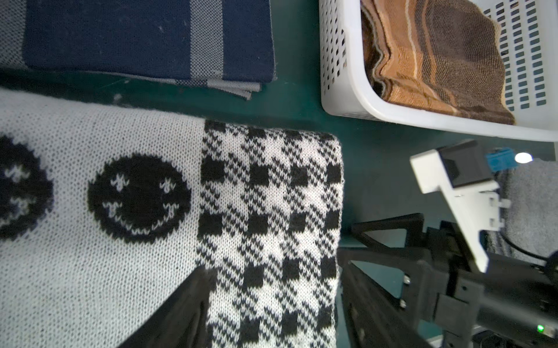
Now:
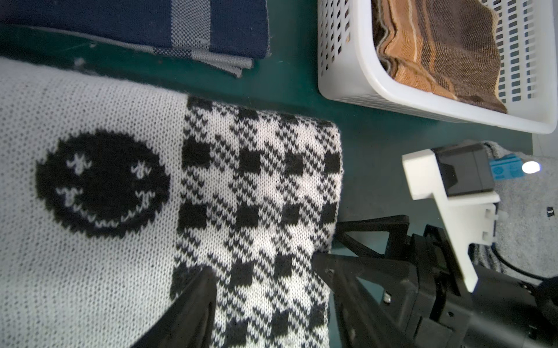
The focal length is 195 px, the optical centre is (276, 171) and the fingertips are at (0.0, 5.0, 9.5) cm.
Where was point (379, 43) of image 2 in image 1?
[375, 66]
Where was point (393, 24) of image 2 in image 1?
[388, 47]
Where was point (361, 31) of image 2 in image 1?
[353, 60]
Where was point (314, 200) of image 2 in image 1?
[319, 209]
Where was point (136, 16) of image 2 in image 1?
[162, 55]
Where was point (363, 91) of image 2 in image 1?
[360, 109]
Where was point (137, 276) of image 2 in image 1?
[165, 276]
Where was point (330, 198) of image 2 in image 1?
[333, 206]
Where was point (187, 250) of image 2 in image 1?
[206, 255]
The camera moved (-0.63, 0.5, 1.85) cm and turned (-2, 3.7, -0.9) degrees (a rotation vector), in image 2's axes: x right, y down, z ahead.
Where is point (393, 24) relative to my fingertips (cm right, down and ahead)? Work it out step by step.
Same point in image 1: (388, 47)
Lens distortion: small
Corrected for the turn = (388, 47) rotated by (2, -3.7, 0.9) degrees = (376, 43)
Parallax in y = 43 - 24 = 19 px
Pixels from centre = 43 - 171 = -128 px
Depth = (focal length · move down - pixels from centre · move ahead) / parallax = (195 · 0.5 - (-128) · 1.85) / 19 = (97.5 - (-236.8)) / 19 = 334.3 / 19 = 17.6 cm
Right of the camera ≈ 10.6 cm
Down from the camera ≈ -12.5 cm
Offset = (right, down, depth) - fingertips = (10.6, -12.5, 17.6) - (0.0, 5.0, 9.5) = (10.6, -17.5, 8.1) cm
Between the fingers? no
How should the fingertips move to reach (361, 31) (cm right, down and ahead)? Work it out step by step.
Same point in image 1: (353, 60)
Lens distortion: small
Corrected for the turn = (353, 60) rotated by (2, -3.7, 0.9) degrees = (342, 55)
Parallax in y = 55 - 31 = 24 px
Pixels from centre = 55 - 171 = -116 px
Depth = (focal length · move down - pixels from centre · move ahead) / parallax = (195 · 0.5 - (-116) · 1.85) / 24 = (97.5 - (-214.6)) / 24 = 312.1 / 24 = 13.0 cm
Right of the camera ≈ 5.6 cm
Down from the camera ≈ -8.7 cm
Offset = (right, down, depth) - fingertips = (5.6, -8.7, 13.0) - (0.0, 5.0, 9.5) = (5.6, -13.7, 3.5) cm
Between the fingers? no
